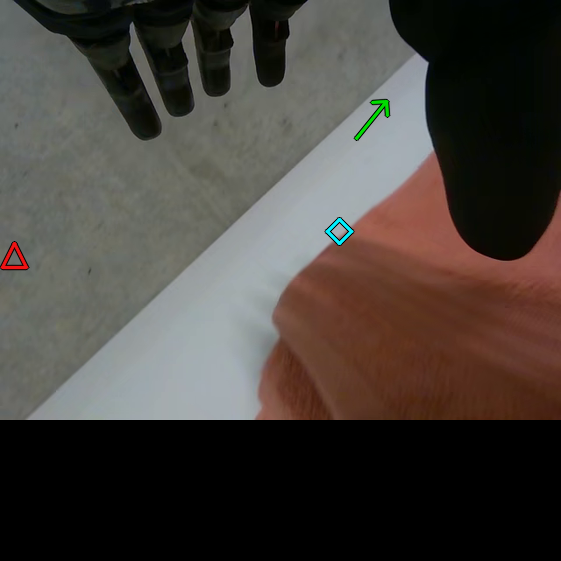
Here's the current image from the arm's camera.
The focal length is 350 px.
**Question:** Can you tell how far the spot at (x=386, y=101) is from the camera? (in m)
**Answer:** 0.605

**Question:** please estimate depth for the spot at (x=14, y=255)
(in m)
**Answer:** 0.476

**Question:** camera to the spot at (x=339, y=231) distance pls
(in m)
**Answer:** 0.317

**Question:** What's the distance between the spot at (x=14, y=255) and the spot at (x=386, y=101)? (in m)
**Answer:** 0.626

